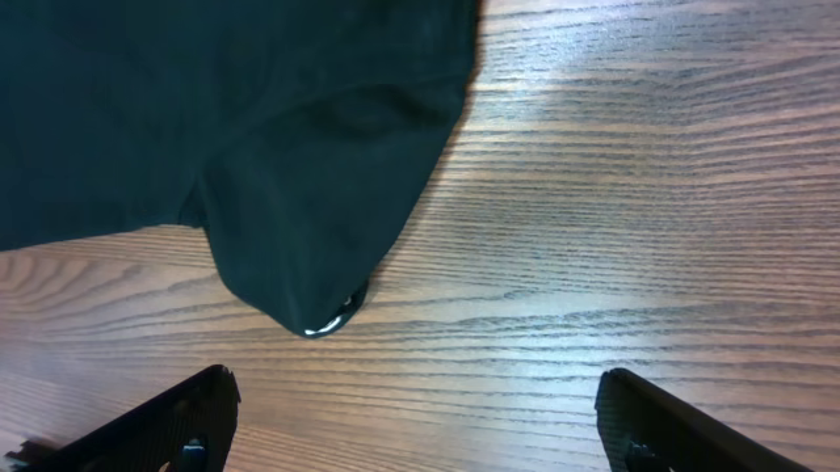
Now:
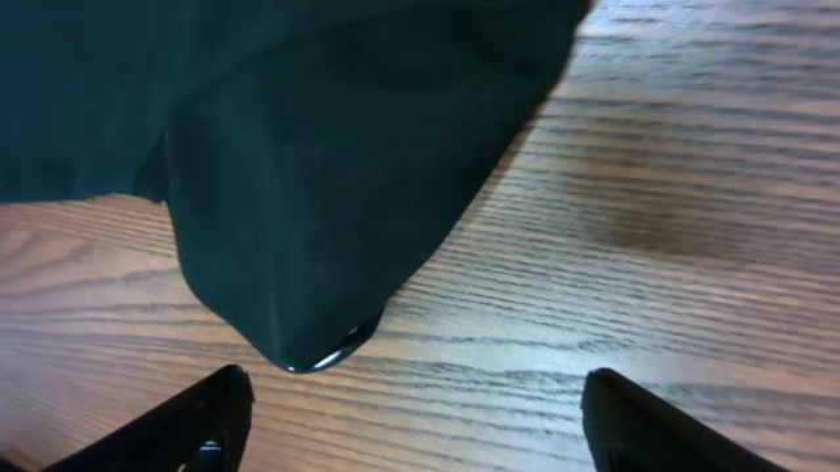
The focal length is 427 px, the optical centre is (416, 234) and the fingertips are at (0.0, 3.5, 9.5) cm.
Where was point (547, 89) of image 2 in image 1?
[456, 127]
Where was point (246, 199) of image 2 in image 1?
[262, 218]
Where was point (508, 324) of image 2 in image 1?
[457, 287]
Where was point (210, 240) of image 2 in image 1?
[241, 249]
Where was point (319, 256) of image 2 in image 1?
[319, 253]
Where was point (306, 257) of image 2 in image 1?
[308, 255]
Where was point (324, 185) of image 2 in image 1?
[317, 202]
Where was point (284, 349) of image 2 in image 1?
[300, 319]
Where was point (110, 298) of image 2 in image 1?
[159, 305]
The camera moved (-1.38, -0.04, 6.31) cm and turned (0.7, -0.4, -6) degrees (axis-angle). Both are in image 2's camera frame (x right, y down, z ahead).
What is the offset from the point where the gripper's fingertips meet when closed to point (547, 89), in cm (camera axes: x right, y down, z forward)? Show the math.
In image 1: (456, 127)
Lens distortion: small
With the camera's turn undone = (456, 127) rotated by (-0.7, 0.4, 6) degrees = (470, 137)
Shift in x = 470 − 547 = -77 px
Pixels from centre = 470 − 416 = 54 px
Depth = (focal length × move right − pixels from centre × move ahead) ÷ shift = (427 × (-1.38) − 54 × 6.31) ÷ (-77) = (-589.26 − 340.74) ÷ (-77) = -930 ÷ (-77) = 12.1 cm
Right of the camera = (x − centre x) × depth ÷ focal length = (547 − 416) × 12.1 ÷ 427 = 3.7 cm
Down from the camera = (y − centre y) × depth ÷ focal length = (89 − 234) × 12.1 ÷ 427 = -4.1 cm
From the fingertips = (right, down, depth) − fingertips = (3.7, -4.1, 12.1) − (0.0, 3.5, 9.5) = (3.7, -7.6, 2.6) cm
Between the fingers? no
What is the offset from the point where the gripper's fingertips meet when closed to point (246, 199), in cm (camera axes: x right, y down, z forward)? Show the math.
In image 1: (262, 218)
Lens distortion: small
With the camera's turn undone = (262, 218) rotated by (-0.7, 0.4, 6) degrees = (268, 207)
Shift in x = 268 − 246 = 22 px
Pixels from centre = 268 − 416 = -148 px
Depth = (focal length × move right − pixels from centre × move ahead) ÷ shift = (427 × (-1.38) − (-148) × 6.31) ÷ 22 = (-589.26 − (-933.88)) ÷ 22 = 344.62 ÷ 22 = 15.7 cm
Right of the camera = (x − centre x) × depth ÷ focal length = (246 − 416) × 15.7 ÷ 427 = -6.3 cm
Down from the camera = (y − centre y) × depth ÷ focal length = (199 − 234) × 15.7 ÷ 427 = -1.3 cm
From the fingertips = (right, down, depth) − fingertips = (-6.3, -1.3, 15.7) − (0.0, 3.5, 9.5) = (-6.3, -4.8, 6.2) cm
Between the fingers? no
